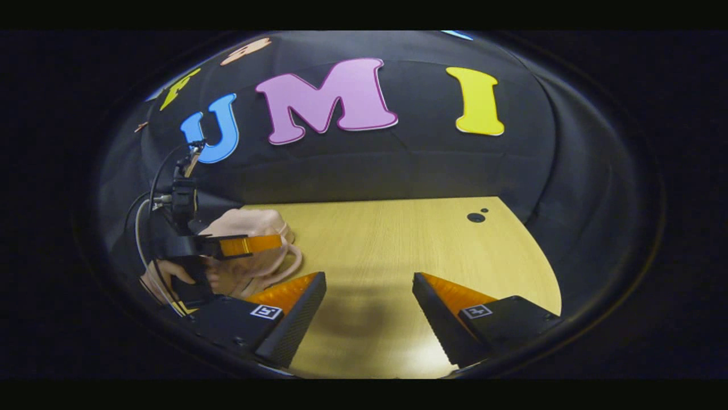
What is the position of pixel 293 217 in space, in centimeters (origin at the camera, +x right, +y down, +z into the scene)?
(-26.1, 3.2, 63.0)

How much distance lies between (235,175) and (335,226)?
18.47 inches

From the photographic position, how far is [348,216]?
576 millimetres

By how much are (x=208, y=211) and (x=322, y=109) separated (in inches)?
31.40

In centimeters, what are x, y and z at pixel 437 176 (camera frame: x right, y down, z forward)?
(21.9, -11.4, 51.2)

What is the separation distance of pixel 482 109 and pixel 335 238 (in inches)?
23.06

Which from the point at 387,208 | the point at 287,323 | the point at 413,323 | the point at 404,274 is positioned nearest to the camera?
the point at 287,323

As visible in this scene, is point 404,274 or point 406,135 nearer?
point 404,274

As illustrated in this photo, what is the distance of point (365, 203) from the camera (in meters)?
0.628

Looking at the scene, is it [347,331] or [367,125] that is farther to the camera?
[367,125]

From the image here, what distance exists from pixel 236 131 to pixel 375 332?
71.8 centimetres

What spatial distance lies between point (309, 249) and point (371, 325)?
0.944 ft

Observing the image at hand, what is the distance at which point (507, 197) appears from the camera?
524 mm

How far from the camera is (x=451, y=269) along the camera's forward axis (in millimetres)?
331

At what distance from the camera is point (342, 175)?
0.547m

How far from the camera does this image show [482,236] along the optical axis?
0.394 meters

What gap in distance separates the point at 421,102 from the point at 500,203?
0.443 m

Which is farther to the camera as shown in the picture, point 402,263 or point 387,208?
point 387,208

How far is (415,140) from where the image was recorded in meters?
0.441

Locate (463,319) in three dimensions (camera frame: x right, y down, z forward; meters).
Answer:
(0.051, 0.065, 0.067)

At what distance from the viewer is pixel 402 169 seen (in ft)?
1.670

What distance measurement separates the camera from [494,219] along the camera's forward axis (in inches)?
17.22

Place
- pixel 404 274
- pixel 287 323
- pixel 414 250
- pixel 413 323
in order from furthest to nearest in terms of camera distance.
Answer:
pixel 414 250, pixel 404 274, pixel 413 323, pixel 287 323
